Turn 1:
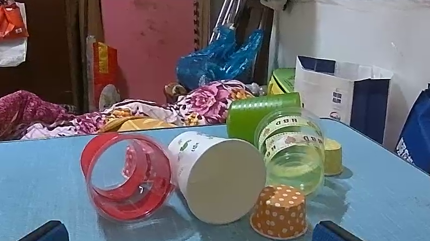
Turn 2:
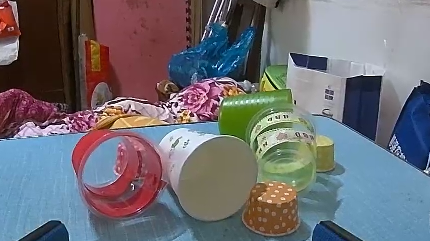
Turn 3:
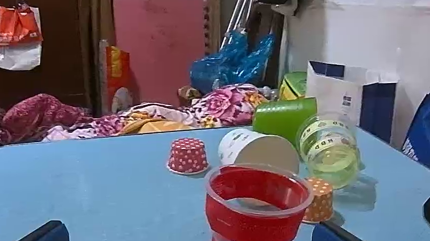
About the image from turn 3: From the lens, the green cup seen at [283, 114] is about 47.6 centimetres away.
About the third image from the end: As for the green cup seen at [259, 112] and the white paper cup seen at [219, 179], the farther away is the green cup.
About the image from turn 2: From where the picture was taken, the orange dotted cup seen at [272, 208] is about 28.7 centimetres away.
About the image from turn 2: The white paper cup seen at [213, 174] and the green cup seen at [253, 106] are 15.3 centimetres apart.
